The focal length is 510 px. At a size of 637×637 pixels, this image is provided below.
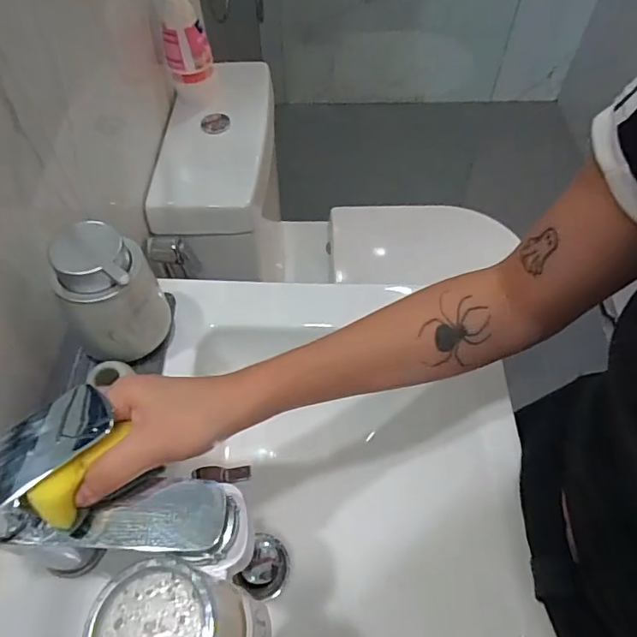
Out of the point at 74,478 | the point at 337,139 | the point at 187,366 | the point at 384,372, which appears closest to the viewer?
the point at 74,478

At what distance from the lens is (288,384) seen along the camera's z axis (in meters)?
0.340

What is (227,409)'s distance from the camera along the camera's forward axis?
325mm

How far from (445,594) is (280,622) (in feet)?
0.502

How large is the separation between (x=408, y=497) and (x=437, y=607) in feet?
0.317

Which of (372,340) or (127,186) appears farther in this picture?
(127,186)

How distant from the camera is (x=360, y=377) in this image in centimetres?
35.3

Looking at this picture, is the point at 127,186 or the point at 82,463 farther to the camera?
the point at 127,186

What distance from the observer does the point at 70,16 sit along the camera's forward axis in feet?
2.406

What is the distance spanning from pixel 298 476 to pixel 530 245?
340 mm

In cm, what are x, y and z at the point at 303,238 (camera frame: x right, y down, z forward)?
(-3.8, -20.3, 128.9)

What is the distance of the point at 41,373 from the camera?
50.7cm

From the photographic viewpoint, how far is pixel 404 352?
1.153 ft

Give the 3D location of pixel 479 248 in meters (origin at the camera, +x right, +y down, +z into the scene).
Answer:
(0.393, -0.171, 1.246)

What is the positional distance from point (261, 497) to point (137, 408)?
0.256 meters

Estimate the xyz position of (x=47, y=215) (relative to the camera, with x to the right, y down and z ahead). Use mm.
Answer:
(-264, -100, 495)

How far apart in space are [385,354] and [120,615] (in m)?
0.213

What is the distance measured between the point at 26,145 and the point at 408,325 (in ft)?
1.227

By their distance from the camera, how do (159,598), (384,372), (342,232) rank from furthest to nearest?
1. (342,232)
2. (384,372)
3. (159,598)

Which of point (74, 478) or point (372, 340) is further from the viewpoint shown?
point (372, 340)

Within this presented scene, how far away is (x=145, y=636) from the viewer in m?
0.231

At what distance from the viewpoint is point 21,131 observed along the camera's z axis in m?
0.446

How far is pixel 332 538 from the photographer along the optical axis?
50.9 centimetres
